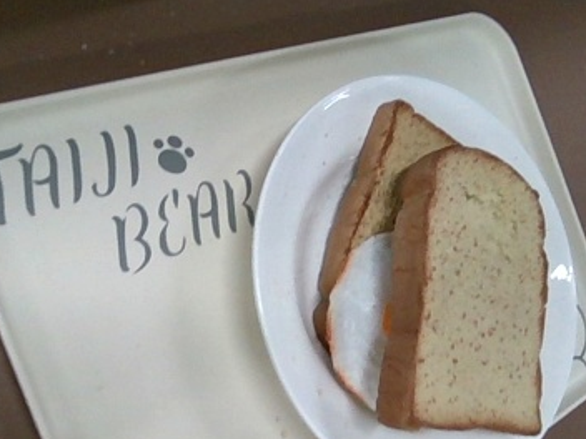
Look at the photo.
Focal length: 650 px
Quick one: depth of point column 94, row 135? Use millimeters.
297 mm

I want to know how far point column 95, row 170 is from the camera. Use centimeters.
29.3 cm

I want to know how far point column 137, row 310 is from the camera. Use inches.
11.4 in

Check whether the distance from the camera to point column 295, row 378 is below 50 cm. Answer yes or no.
Yes

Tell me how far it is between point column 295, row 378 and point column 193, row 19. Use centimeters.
19.1 cm

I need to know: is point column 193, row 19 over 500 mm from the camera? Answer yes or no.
No

